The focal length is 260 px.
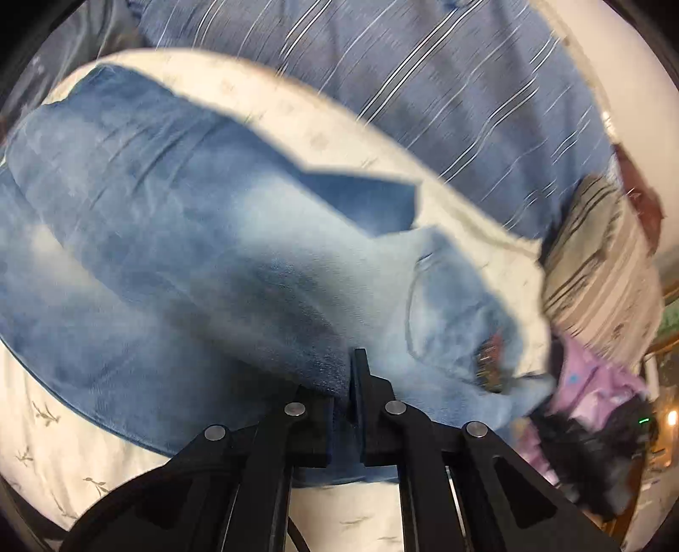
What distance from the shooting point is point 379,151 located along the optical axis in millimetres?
275

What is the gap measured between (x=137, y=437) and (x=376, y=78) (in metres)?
0.402

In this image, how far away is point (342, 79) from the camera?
0.831 feet

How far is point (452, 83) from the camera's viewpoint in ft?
0.801

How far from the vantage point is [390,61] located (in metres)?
0.242

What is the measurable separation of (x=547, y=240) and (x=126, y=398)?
701mm

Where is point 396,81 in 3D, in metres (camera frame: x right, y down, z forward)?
(0.070, -0.255, 0.251)

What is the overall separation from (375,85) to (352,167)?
0.394 feet

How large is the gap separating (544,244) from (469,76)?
40.8cm

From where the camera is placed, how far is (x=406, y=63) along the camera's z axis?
241 millimetres

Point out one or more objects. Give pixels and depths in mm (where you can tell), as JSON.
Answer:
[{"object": "blue striped shirt", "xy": [445, 85], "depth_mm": 246}, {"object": "white bedsheet", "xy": [297, 119], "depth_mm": 258}, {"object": "pocket", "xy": [441, 305]}, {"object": "striped pillow", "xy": [593, 263]}]

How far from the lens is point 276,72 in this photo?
252mm

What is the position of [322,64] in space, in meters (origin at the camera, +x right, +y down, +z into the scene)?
(-0.023, -0.282, 0.249)

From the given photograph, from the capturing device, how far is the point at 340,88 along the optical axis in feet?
0.844

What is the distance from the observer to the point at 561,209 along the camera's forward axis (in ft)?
1.330
